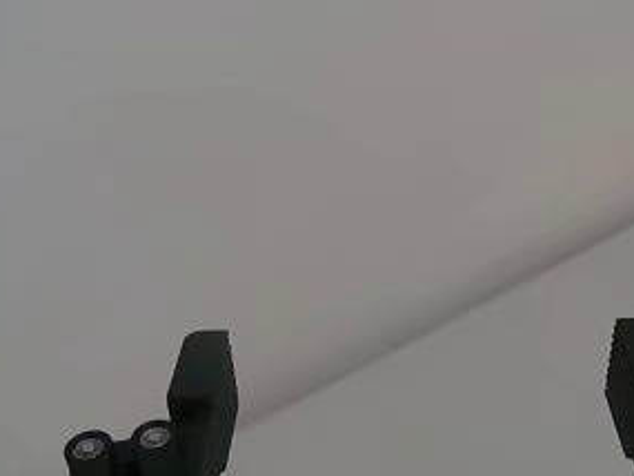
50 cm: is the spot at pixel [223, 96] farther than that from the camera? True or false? false
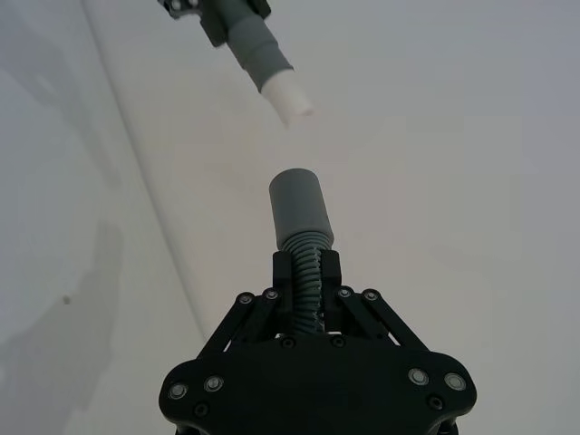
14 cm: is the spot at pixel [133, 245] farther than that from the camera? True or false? true
